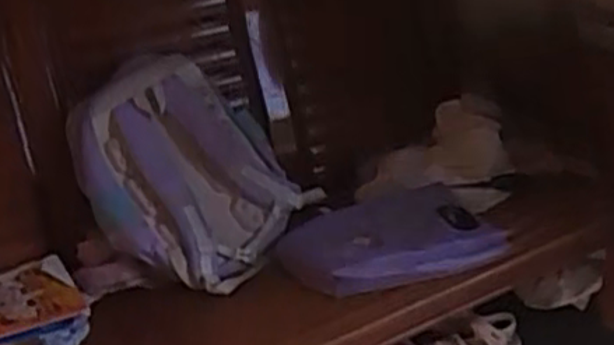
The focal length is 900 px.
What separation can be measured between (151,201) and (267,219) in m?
0.238

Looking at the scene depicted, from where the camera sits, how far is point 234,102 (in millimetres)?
1884

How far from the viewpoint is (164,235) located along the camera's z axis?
166.3 cm

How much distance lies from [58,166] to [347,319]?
63.0cm

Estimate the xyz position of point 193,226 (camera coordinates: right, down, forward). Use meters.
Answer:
(-0.209, 0.101, 1.661)

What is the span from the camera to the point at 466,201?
1.941 m

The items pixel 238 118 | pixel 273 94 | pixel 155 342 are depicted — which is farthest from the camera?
pixel 273 94

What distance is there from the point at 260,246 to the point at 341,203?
0.722 ft

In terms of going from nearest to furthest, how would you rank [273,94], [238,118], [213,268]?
[213,268] → [238,118] → [273,94]

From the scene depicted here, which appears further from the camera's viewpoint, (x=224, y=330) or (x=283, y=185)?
(x=283, y=185)

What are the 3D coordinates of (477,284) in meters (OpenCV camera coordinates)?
(0.303, 0.199, 1.585)

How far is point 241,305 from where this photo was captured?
158.6 centimetres

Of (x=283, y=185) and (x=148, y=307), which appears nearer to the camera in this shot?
(x=148, y=307)

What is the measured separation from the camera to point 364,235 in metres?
1.771

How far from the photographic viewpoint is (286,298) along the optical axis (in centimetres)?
159.3

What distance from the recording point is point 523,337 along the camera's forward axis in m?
1.985

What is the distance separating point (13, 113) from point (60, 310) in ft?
1.315

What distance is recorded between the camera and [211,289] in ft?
5.379

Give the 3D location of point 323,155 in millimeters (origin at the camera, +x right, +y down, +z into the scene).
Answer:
(38, -37, 1998)

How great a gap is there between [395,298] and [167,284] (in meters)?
0.430

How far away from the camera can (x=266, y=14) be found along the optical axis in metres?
2.045

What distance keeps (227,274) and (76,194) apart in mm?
321

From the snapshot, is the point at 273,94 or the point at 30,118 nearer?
the point at 30,118
